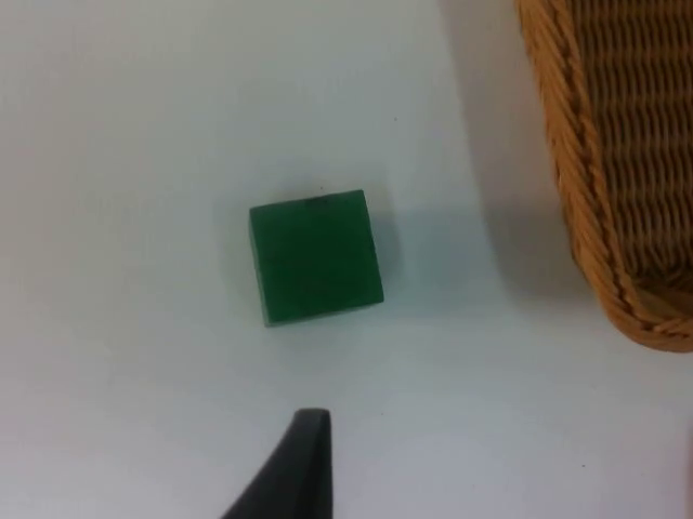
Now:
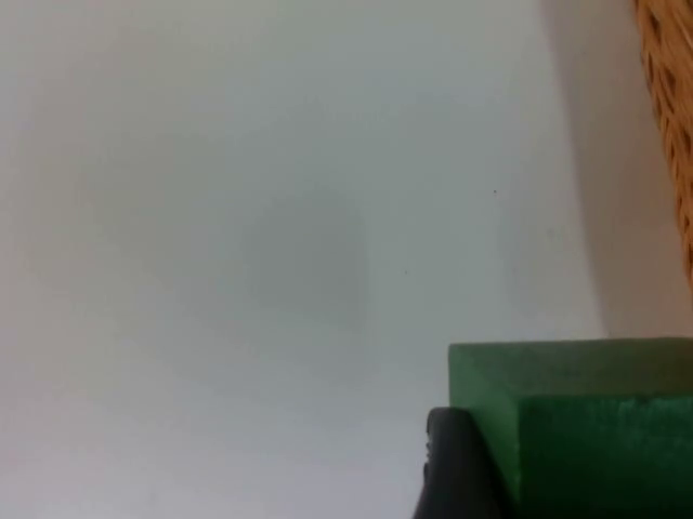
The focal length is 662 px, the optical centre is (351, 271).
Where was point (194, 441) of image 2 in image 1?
[143, 328]
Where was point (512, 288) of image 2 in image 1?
[412, 196]
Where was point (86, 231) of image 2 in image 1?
[41, 153]
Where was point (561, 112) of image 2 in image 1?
[450, 49]
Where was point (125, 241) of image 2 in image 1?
[76, 161]
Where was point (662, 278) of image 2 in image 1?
[536, 186]
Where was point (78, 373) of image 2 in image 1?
[39, 273]
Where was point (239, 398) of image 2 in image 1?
[181, 292]
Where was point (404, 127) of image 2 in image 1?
[317, 61]
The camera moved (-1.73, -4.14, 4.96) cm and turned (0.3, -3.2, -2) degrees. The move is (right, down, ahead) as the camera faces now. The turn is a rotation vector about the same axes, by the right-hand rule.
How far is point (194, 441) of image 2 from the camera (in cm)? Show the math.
In image 1: (143, 328)
Lens distortion: small
Corrected for the turn = (143, 328) rotated by (-0.3, 3.2, 2) degrees = (181, 324)
Disparity in y = 324 - 441 = -117 px
Pixels from centre = 324 - 271 = 53 px
Depth = (focal length * move down - pixels from centre * move ahead) / disparity = (662 * (-4.14) - 53 * 4.96) / (-117) = (-2740.68 - 262.88) / (-117) = -3003.56 / (-117) = 25.7 cm
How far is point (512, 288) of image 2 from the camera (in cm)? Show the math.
In image 1: (412, 196)
Lens distortion: small
Corrected for the turn = (412, 196) rotated by (-0.3, 3.2, 2) degrees = (452, 202)
Disparity in y = 202 - 288 = -86 px
Pixels from centre = 202 - 271 = -69 px
Depth = (focal length * move down - pixels from centre * move ahead) / disparity = (662 * (-4.14) - (-69) * 4.96) / (-86) = (-2740.68 - (-342.24)) / (-86) = -2398.44 / (-86) = 27.9 cm
